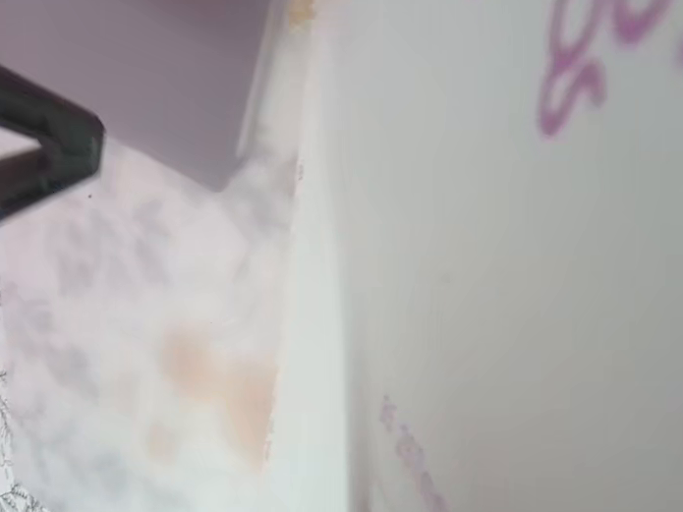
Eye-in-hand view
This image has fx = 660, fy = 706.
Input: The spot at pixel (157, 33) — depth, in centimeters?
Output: 24.5 cm from the camera.
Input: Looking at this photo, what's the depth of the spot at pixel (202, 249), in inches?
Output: Its depth is about 9.8 in.
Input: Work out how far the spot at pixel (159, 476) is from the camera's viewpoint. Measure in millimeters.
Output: The camera is 265 mm from the spot at pixel (159, 476).
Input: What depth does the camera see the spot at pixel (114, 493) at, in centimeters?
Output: Its depth is about 27.9 cm.
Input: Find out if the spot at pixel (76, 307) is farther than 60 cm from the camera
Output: Nope.
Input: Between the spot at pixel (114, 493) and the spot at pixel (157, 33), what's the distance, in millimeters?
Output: Around 184 mm, point to point.
